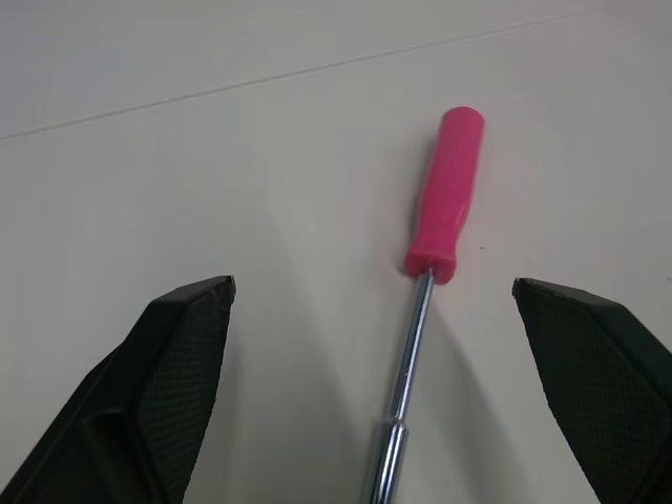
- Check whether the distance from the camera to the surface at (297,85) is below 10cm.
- No
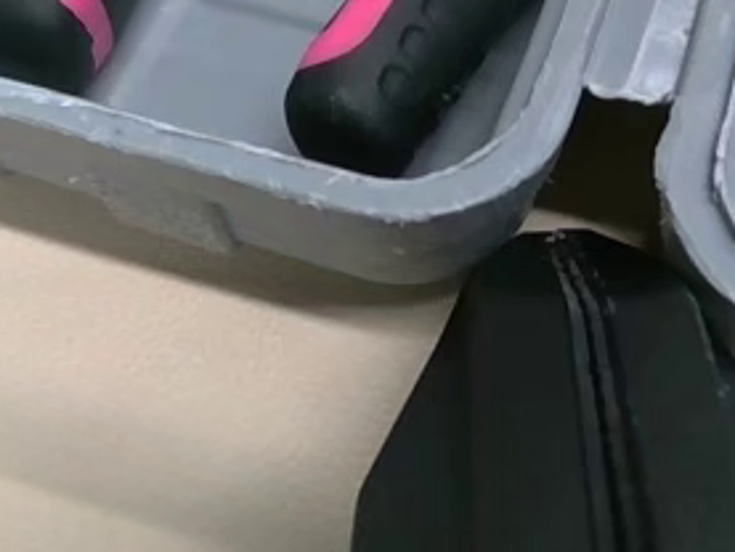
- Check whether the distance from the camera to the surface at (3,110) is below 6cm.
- No
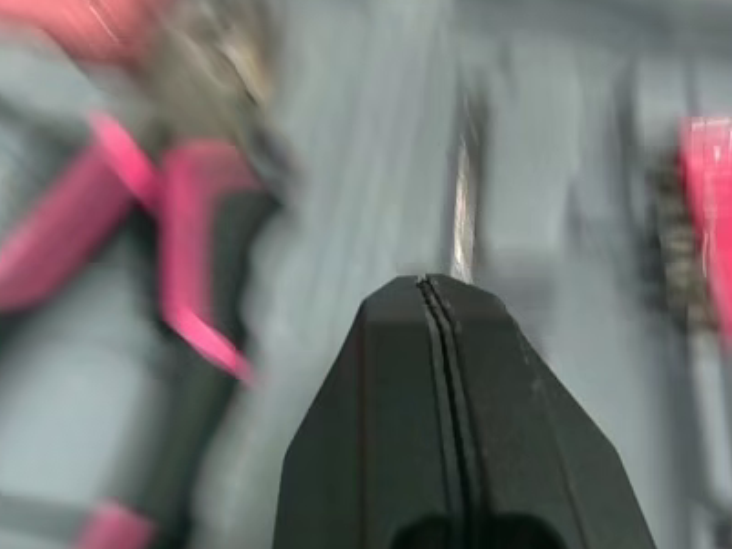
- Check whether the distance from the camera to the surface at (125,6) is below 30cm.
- Yes
